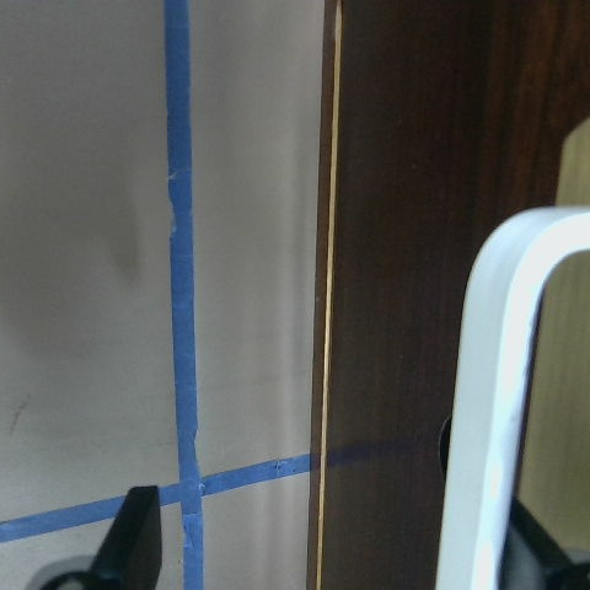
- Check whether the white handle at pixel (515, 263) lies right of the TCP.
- Yep.
